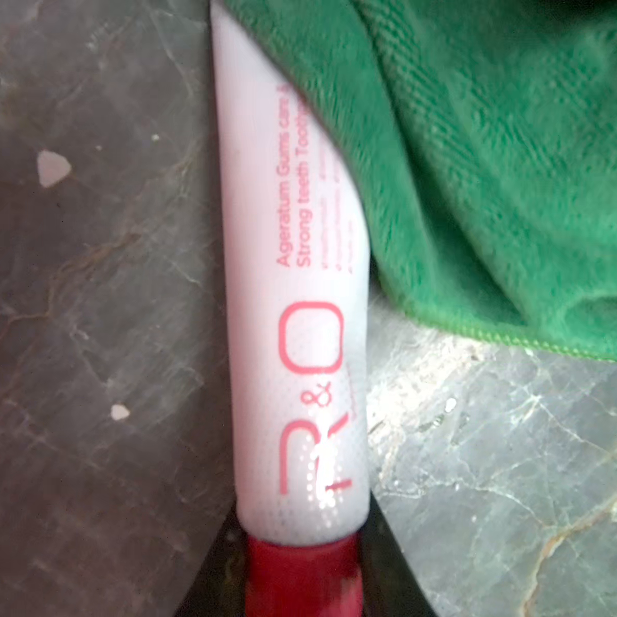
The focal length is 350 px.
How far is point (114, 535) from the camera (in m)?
0.10
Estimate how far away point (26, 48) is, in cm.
9.0
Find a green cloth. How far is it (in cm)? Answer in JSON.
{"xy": [572, 152], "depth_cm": 7.9}
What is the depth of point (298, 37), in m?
0.08
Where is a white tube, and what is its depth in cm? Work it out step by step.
Location: (294, 219)
Endpoints: (287, 81), (312, 545)
Size in pixels = √((312 - 287)² + (545 - 81)²) = 465 px
Actual size ≈ 9.1 cm
Depth = focal length × actual size / size in pixels = 350 × 9.1 / 465 = 6.8 cm
